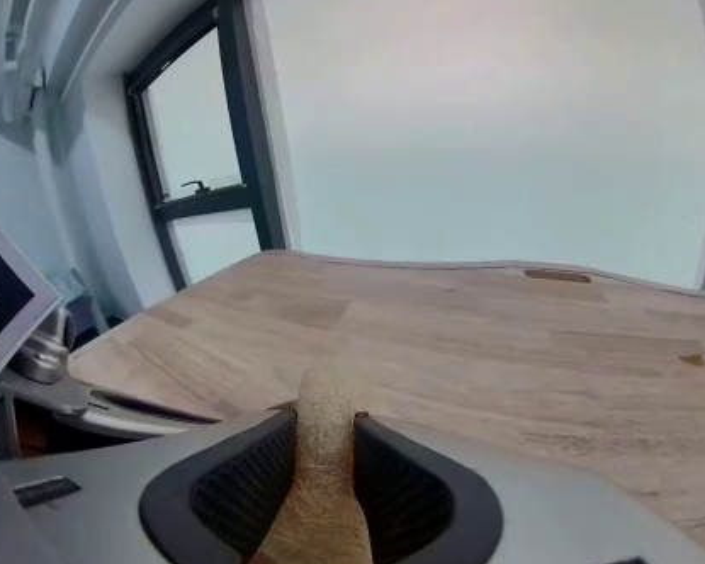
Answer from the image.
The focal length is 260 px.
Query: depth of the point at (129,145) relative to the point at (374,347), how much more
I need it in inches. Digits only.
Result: 29.3
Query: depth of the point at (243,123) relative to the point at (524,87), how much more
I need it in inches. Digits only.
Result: 9.9
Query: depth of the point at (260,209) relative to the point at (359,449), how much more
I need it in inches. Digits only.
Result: 31.4
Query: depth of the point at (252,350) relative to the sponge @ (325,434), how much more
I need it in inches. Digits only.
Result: 7.2
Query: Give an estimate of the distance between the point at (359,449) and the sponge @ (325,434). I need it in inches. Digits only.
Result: 0.6
